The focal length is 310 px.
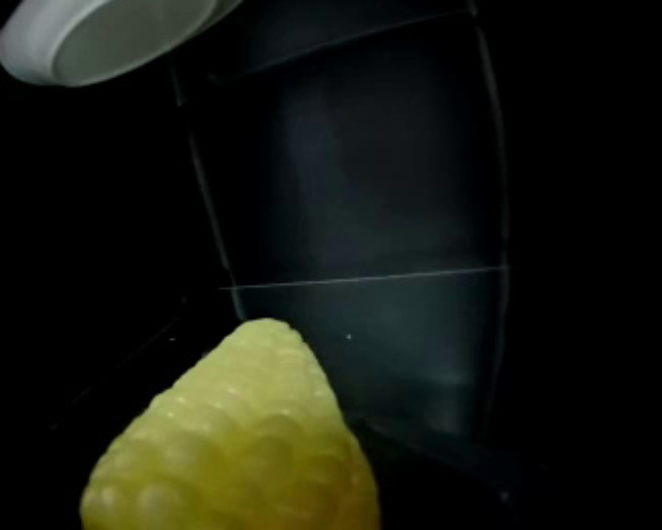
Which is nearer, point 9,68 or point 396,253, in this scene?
point 9,68

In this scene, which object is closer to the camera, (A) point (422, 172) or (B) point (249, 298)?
(A) point (422, 172)

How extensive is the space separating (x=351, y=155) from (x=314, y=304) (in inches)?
5.69

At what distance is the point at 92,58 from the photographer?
0.400 feet

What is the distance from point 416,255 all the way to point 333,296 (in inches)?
3.39

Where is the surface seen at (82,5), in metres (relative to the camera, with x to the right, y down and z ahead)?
(-0.101, -0.117, 0.082)

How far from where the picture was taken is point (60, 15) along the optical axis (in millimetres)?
81

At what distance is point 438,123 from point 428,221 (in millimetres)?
79

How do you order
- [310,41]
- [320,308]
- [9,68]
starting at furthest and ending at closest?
[320,308] → [310,41] → [9,68]

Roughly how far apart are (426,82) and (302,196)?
141mm

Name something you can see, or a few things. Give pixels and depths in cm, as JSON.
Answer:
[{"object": "dark fridge", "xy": [341, 196], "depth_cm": 27.3}]

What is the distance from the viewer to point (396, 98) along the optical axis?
234mm

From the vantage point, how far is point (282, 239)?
0.292 meters

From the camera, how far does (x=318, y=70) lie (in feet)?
0.781

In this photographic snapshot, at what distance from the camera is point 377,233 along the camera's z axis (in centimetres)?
27.4

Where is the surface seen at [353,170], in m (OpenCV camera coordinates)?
(0.021, -0.081, 0.263)

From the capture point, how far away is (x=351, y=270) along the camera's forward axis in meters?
0.288

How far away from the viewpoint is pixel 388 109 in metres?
0.238
